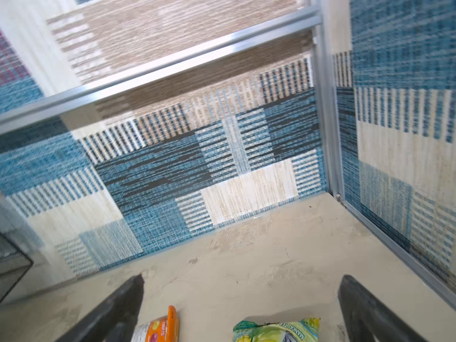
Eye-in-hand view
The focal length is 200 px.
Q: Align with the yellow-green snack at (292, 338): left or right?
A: Right.
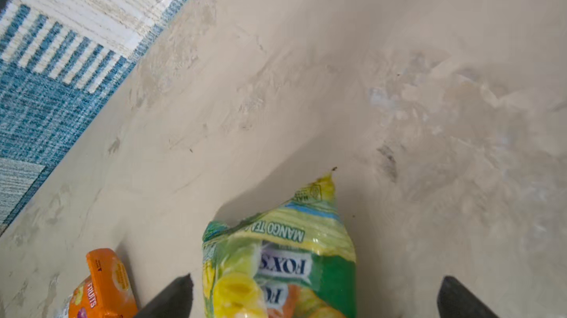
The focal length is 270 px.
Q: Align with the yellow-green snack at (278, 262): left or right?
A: Left.
